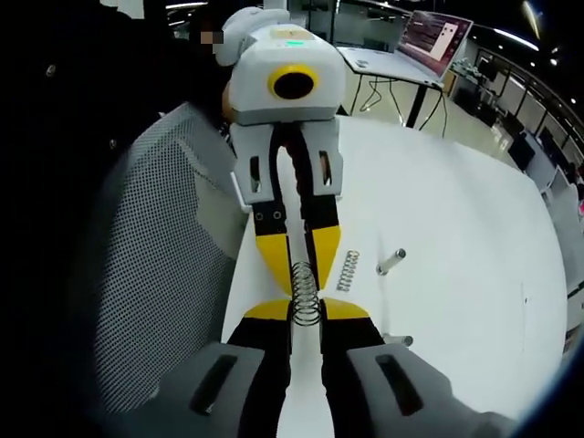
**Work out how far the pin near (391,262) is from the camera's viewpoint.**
I'd say 198 millimetres.

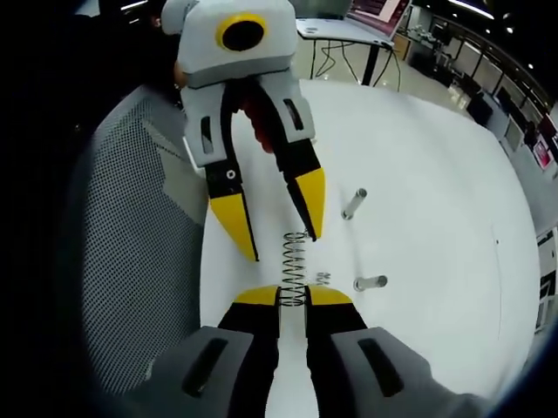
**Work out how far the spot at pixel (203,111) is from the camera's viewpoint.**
I'd say 102 millimetres.

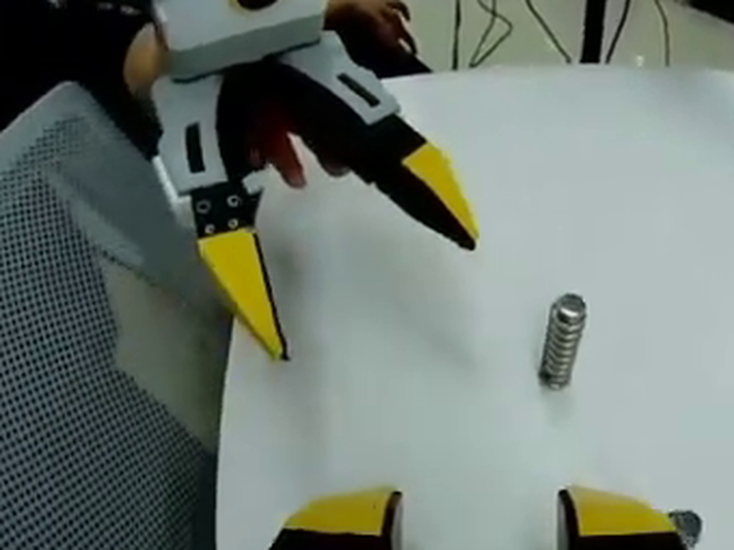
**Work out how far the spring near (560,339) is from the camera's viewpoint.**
I'd say 178 millimetres.

